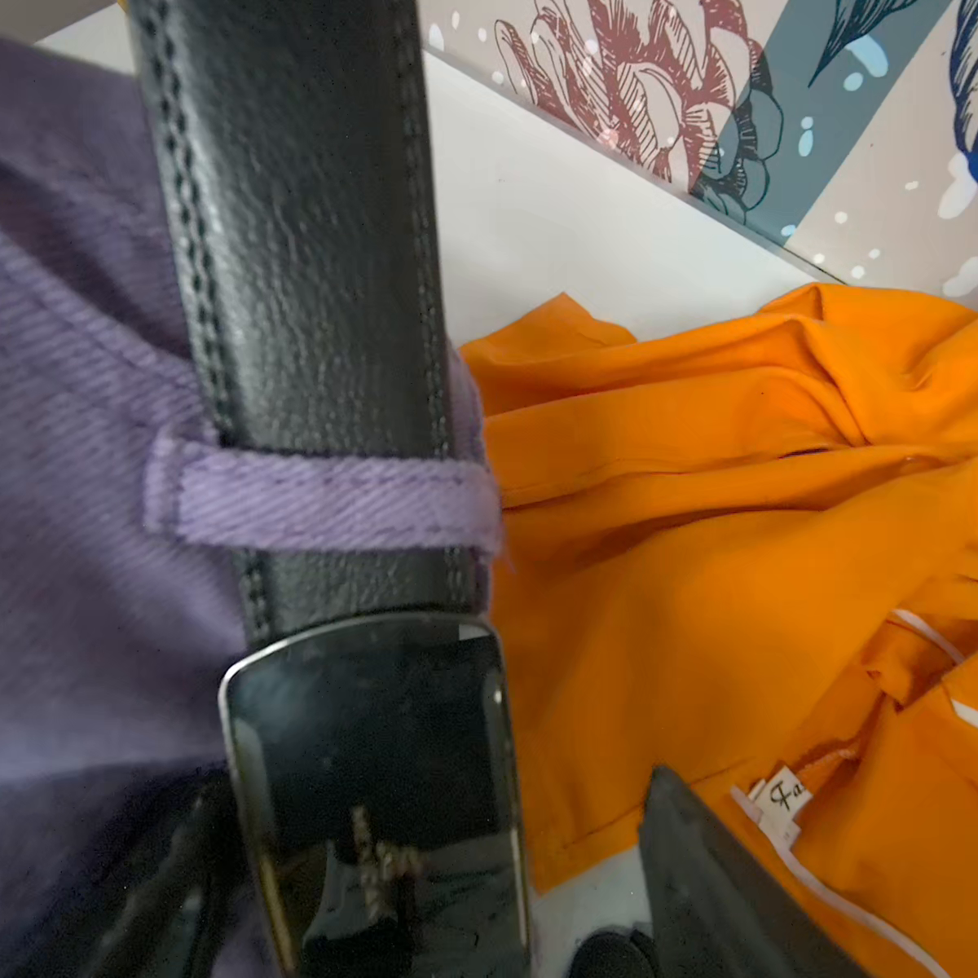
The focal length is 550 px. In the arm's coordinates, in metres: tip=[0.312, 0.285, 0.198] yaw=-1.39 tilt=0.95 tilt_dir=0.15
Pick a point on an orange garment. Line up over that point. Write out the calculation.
Orange garment: pixel (859, 453)
Spot straight below the gripper: (422, 794)
Offset right in the picture ≈ 0.213 m
Offset up in the picture ≈ 0.142 m
Picture right, in the arm's axes = (cos(yaw), sin(yaw)) = (cos(-1.39), sin(-1.39)) = (0.180, -0.984)
Picture up, in the arm's axes = (-sin(yaw), cos(yaw)) = (0.984, 0.180)
Move = offset right × picture right + offset up × picture up = 0.213 × (0.180, -0.984) + 0.142 × (0.984, 0.180) = (0.178, -0.184) m
Target = tip + move = (0.312, 0.285) + (0.178, -0.184) = (0.490, 0.101) m
Length of the move = √(0.178² + (-0.184)²) = 0.256 m
Lined up before moving (within 0.02 m)? 0.256 ≥ 0.02, so no
